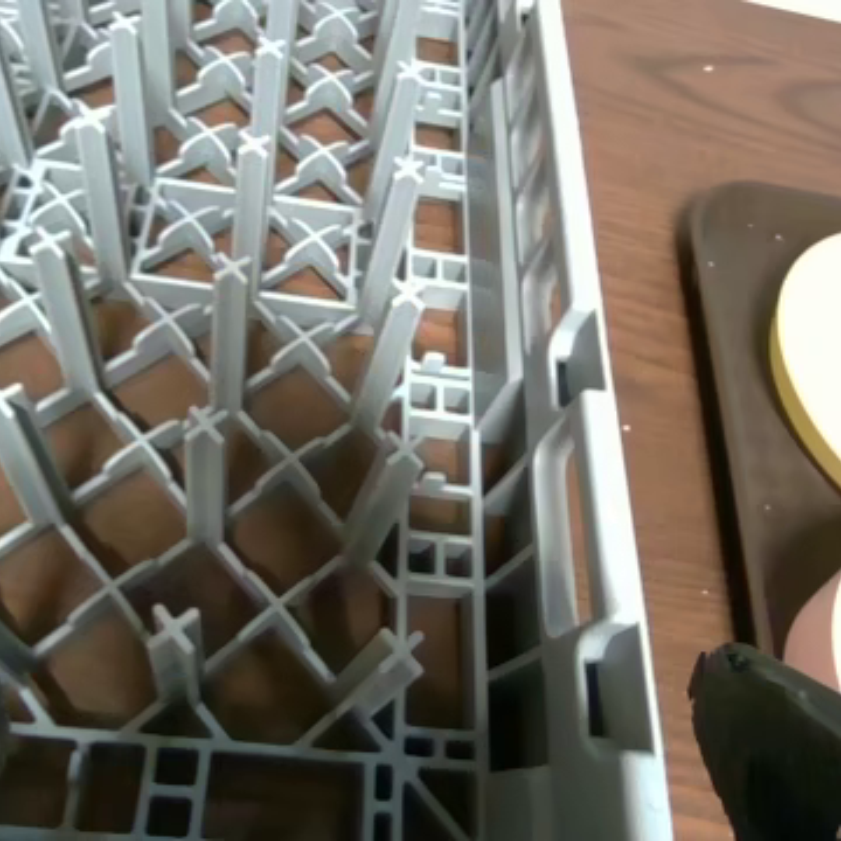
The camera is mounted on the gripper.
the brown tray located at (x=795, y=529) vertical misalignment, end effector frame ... 4.2 inches down
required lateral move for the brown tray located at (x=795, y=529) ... Right
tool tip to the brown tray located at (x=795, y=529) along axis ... 7.6 inches
